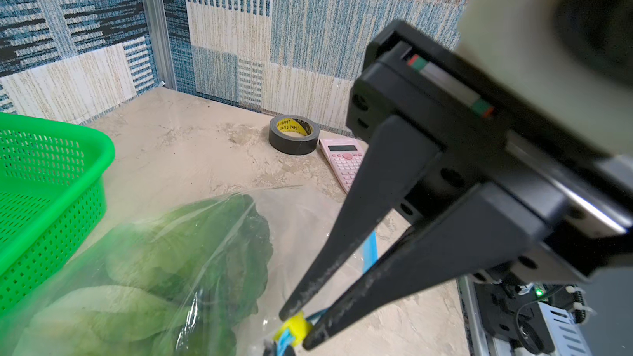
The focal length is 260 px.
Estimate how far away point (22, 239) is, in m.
0.21
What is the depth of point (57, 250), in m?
0.28
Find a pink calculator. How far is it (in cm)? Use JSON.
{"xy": [343, 150], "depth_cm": 54.5}
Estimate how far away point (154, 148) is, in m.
0.50
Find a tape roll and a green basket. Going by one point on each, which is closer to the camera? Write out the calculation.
Tape roll: pixel (301, 145), depth ≈ 51.5 cm
Green basket: pixel (14, 200), depth ≈ 36.7 cm
Compare the depths: 36.7 < 51.5
Closer to the camera: green basket
